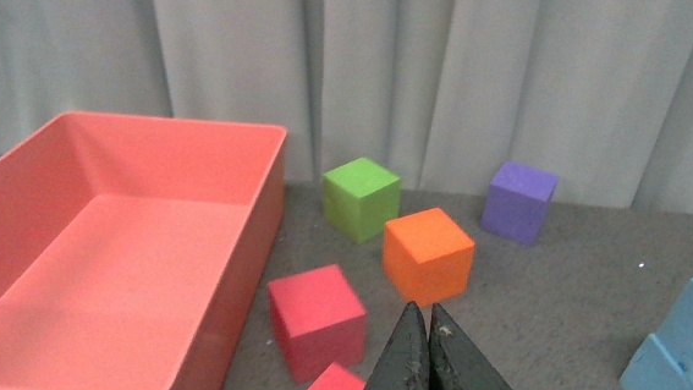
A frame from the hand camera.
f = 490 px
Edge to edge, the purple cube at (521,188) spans 6.2cm.
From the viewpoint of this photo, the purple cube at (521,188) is 51.4cm away.
